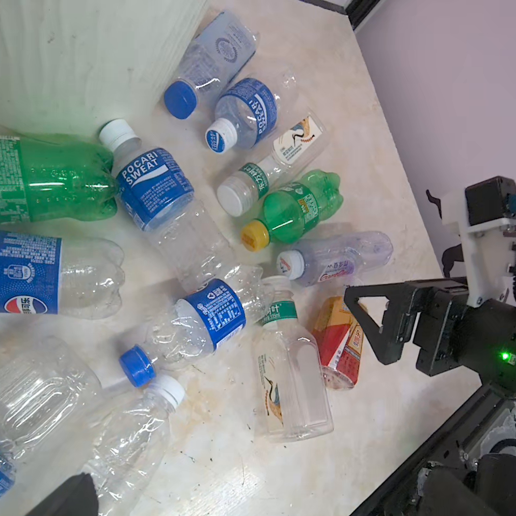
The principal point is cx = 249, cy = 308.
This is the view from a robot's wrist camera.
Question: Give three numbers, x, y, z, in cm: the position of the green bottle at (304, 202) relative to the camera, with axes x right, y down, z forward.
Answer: (5.6, -10.2, 40.4)

